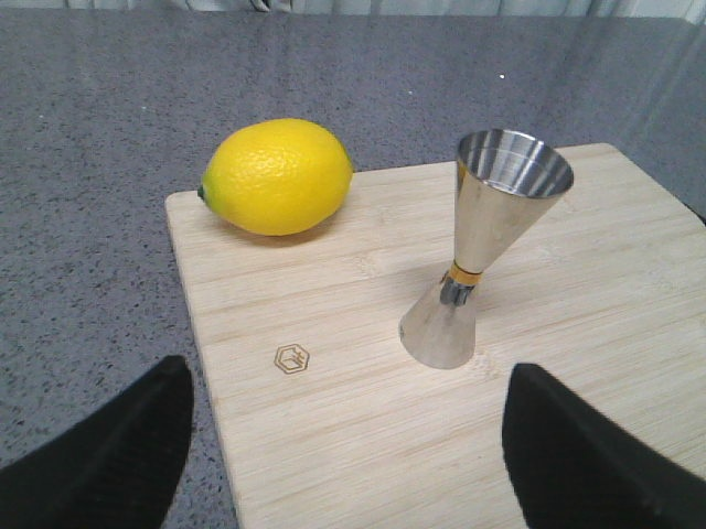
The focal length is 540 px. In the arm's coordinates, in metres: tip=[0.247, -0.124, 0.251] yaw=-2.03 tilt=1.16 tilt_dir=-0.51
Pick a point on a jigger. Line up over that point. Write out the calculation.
Jigger: pixel (511, 176)
Spot straight below the gripper: below the picture
Error right in the picture ~ 0.070 m
Error up in the picture ~ 0.124 m
Picture right, in the arm's axes = (cos(yaw), sin(yaw)) = (cos(-2.03), sin(-2.03)) = (-0.443, -0.896)
Picture up, in the arm's axes = (-sin(yaw), cos(yaw)) = (0.896, -0.443)
Move = error right * picture right + error up * picture up = 0.070 * (-0.443, -0.896) + 0.124 * (0.896, -0.443) = (0.080, -0.118) m
Target = tip + move = (0.247, -0.124) + (0.080, -0.118) = (0.327, -0.242) m
Distance to move = sqrt(0.080**2 + (-0.118)**2) = 0.143 m
Lined up before the move (within 0.02 m)? 0.143 >= 0.02, so no
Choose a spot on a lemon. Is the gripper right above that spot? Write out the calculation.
Lemon: pixel (278, 175)
Spot straight below the gripper: below the picture
Error right in the picture ~ -0.029 m
Error up in the picture ~ 0.170 m
Picture right, in the arm's axes = (cos(yaw), sin(yaw)) = (cos(-2.03), sin(-2.03)) = (-0.443, -0.896)
Picture up, in the arm's axes = (-sin(yaw), cos(yaw)) = (0.896, -0.443)
Move = error right * picture right + error up * picture up = -0.029 * (-0.443, -0.896) + 0.170 * (0.896, -0.443) = (0.165, -0.049) m
Target = tip + move = (0.247, -0.124) + (0.165, -0.049) = (0.412, -0.173) m
Distance to move = sqrt(0.165**2 + (-0.049)**2) = 0.172 m
Lined up (within 0.02 m)? 0.172 >= 0.02, so no
